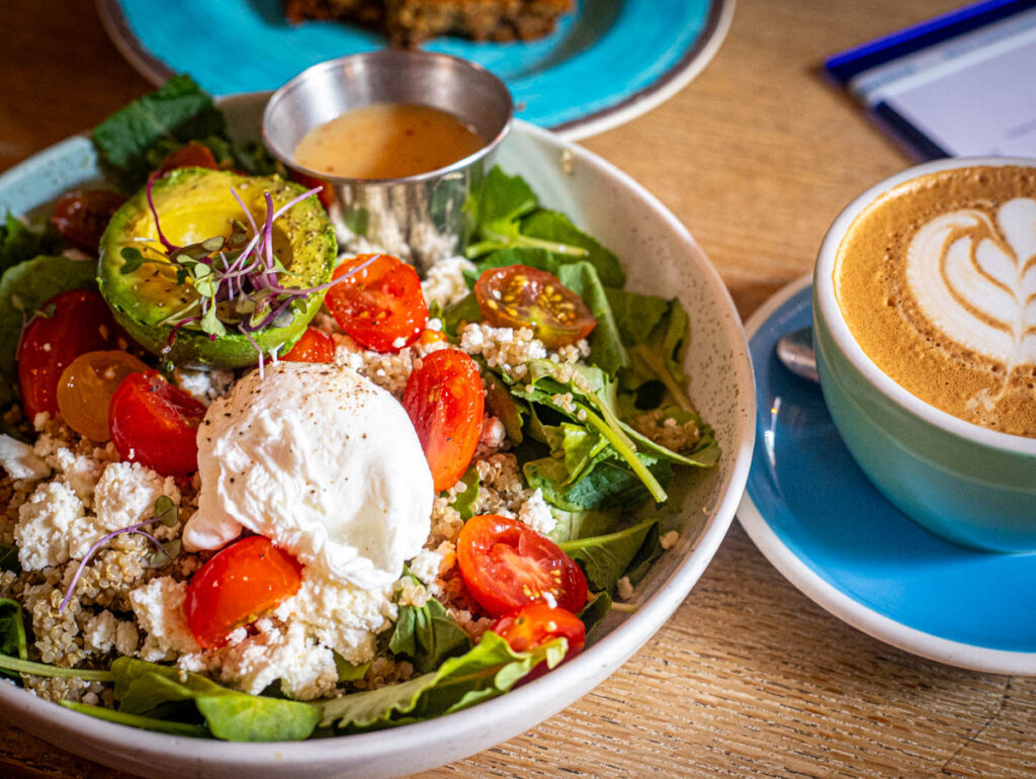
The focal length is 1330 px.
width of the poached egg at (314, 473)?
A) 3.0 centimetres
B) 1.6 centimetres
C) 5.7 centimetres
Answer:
C
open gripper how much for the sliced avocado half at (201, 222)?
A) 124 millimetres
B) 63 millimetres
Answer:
B
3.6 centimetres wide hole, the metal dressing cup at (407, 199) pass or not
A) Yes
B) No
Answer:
B
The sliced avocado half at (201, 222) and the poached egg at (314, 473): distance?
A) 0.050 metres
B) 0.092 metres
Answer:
B
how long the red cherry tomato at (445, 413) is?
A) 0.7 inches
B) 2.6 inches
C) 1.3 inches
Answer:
C
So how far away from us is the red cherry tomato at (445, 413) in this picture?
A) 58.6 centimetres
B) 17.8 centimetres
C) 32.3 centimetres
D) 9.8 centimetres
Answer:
C
